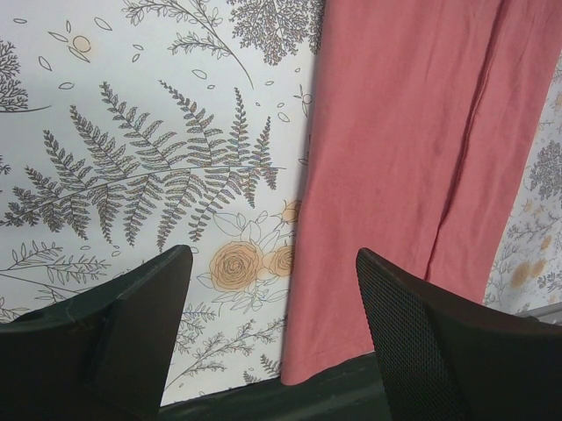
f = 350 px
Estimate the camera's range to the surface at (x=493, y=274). 0.415 meters
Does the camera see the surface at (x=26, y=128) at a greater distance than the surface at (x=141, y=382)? yes
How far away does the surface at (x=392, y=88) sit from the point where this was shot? 0.252 meters
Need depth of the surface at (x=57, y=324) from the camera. 0.066 meters
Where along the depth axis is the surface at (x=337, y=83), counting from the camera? 0.230 meters
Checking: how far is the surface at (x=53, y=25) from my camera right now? 0.158 meters
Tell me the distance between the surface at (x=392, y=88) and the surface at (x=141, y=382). 0.244 meters
